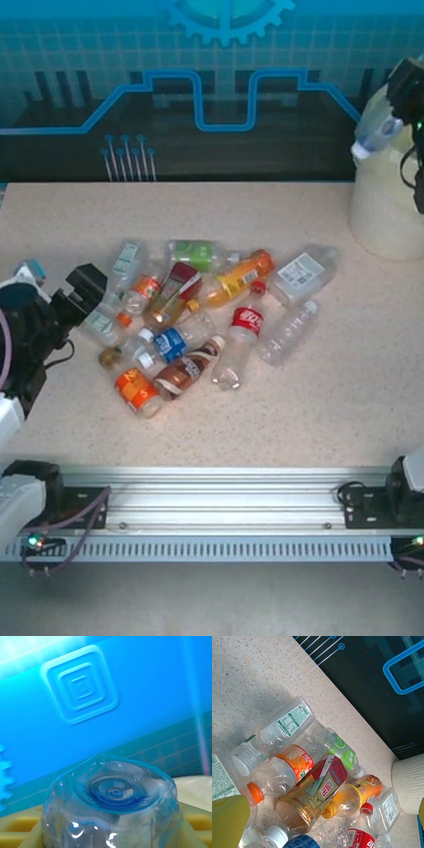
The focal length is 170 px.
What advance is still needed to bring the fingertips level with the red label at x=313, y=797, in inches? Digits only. 5.0
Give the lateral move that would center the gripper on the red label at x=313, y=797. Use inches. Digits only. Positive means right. -1.2
